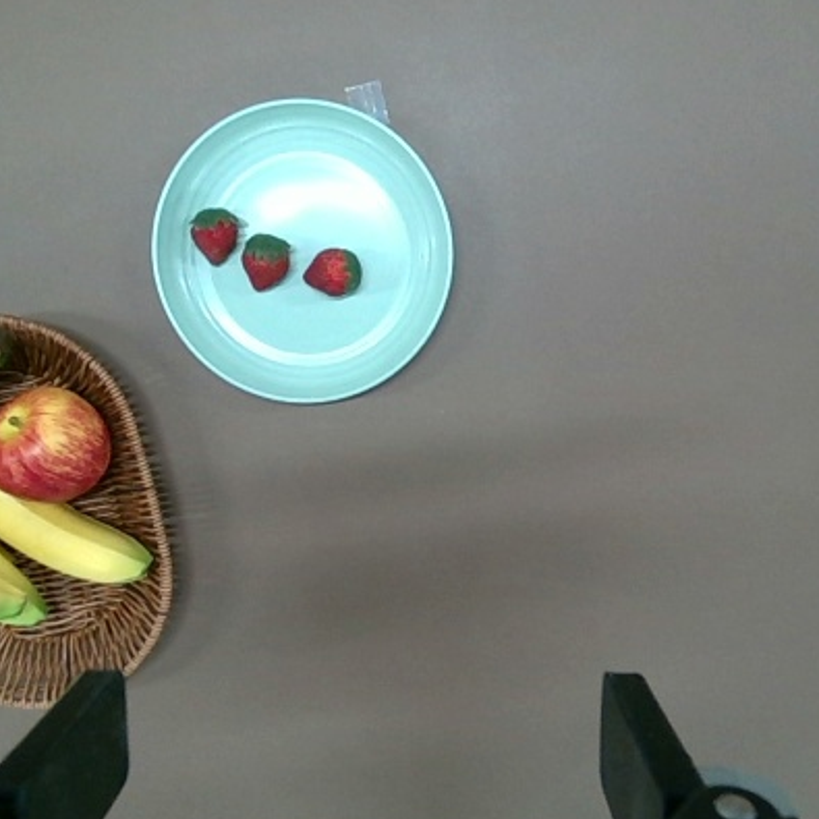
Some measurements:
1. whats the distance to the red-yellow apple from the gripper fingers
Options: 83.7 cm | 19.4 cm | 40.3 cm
40.3 cm
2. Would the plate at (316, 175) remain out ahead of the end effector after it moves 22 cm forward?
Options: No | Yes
Yes
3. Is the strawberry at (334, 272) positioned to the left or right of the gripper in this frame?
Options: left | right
left
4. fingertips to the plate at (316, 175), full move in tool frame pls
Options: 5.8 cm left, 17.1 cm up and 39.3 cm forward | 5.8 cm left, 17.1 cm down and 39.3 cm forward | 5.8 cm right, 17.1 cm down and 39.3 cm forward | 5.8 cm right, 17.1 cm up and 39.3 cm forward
5.8 cm left, 17.1 cm up and 39.3 cm forward
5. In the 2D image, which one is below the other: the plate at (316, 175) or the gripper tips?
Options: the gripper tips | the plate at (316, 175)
the gripper tips
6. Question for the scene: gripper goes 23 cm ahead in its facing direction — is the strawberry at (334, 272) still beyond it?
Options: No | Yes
Yes
